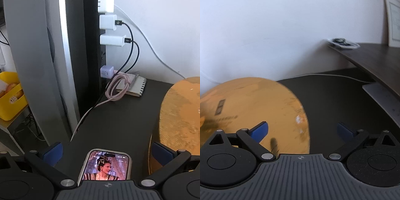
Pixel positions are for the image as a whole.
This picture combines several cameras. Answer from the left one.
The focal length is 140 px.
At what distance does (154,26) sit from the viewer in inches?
14.34

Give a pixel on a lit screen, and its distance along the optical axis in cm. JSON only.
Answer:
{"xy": [106, 166], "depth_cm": 21.4}

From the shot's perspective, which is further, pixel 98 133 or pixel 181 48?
pixel 181 48

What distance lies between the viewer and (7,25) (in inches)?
12.08

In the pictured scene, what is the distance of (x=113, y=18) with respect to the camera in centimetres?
30.9

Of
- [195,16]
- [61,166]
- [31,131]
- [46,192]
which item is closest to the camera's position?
[46,192]

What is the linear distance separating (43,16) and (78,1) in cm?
9.7

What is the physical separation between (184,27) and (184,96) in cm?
27.1

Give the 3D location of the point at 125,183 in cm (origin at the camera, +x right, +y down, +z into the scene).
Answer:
(1.1, 3.9, 5.5)

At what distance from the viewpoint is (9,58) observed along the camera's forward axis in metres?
0.71

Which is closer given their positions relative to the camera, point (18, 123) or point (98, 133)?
point (98, 133)

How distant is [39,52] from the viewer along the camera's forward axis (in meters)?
0.32

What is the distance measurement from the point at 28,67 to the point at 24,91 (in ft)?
0.40

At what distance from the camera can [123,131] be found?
0.29 m

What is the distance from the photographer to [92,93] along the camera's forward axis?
1.476 ft

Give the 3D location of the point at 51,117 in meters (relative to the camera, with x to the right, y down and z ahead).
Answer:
(-0.167, 0.057, 0.449)

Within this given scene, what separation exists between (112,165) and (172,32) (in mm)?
410

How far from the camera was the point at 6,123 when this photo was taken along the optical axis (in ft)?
1.50
